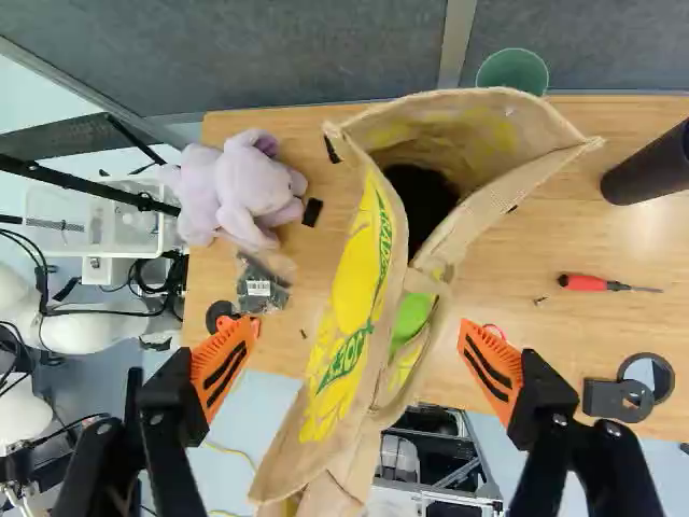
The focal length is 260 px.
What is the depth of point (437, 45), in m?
0.443
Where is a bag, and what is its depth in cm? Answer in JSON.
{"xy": [350, 312], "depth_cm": 40.0}
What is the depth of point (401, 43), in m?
0.448
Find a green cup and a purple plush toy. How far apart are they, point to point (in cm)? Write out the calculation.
Green cup: pixel (512, 72), depth ≈ 39.1 cm
Purple plush toy: pixel (239, 186), depth ≈ 42.7 cm
Gap in the image plane ≈ 46.7 cm
Depth gap = 42.7 − 39.1 = 3.6 cm
Straight-line distance = √(gap in the image plane² + depth gap²) = √(46.7² + 3.6²) = 46.8 cm
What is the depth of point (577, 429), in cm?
10.4
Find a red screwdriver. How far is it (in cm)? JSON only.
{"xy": [587, 282], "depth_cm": 43.6}
